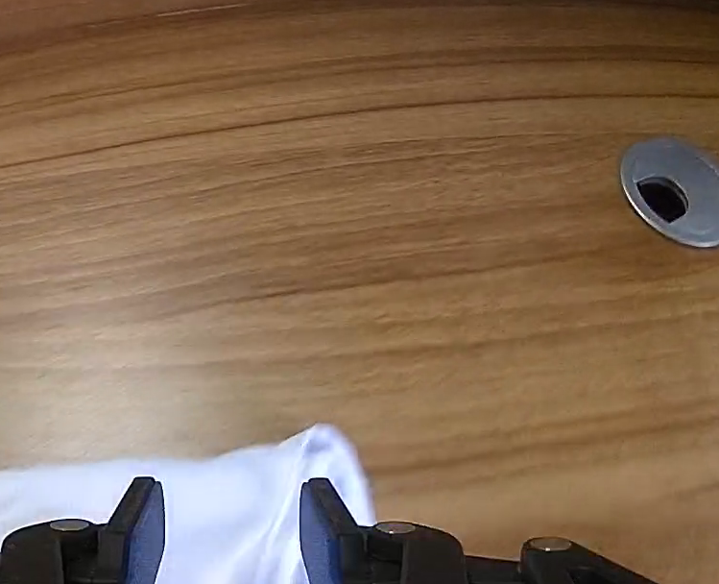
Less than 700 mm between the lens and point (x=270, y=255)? yes
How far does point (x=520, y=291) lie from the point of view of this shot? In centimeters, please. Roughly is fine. 28 cm.
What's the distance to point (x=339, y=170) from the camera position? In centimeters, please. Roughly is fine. I'd say 30 cm.
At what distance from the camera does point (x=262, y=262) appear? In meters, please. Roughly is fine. It's roughly 0.28 m from the lens.
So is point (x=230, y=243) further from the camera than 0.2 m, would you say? yes
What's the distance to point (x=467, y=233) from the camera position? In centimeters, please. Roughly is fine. About 29 cm from the camera.
